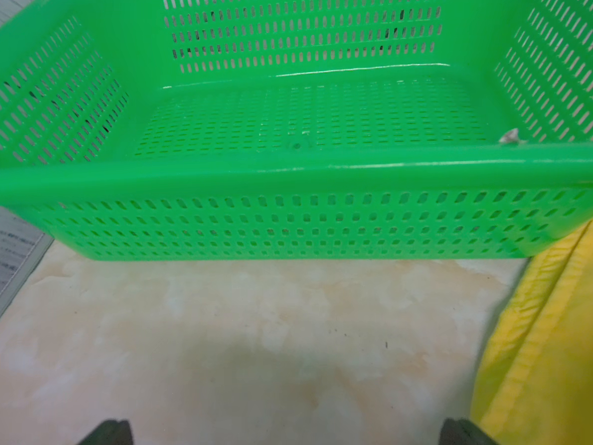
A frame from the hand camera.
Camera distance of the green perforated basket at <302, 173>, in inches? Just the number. 4.7
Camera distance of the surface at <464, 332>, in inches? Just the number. 6.7
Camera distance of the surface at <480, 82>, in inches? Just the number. 11.5
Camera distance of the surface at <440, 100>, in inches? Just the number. 11.1
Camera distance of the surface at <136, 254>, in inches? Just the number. 7.6
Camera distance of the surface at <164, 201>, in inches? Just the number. 5.7
